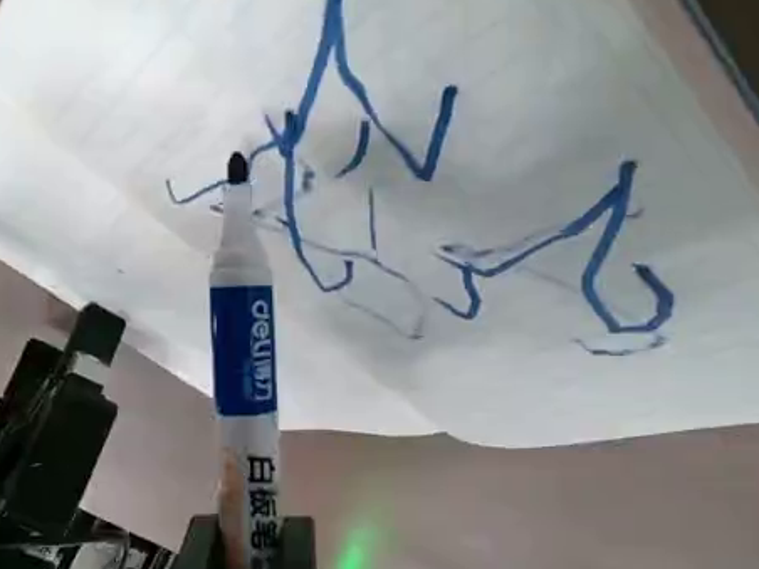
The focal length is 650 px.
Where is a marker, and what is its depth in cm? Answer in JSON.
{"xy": [240, 279], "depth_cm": 12.9}
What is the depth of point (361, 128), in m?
0.144
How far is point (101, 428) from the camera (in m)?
0.271
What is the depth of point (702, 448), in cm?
21.6
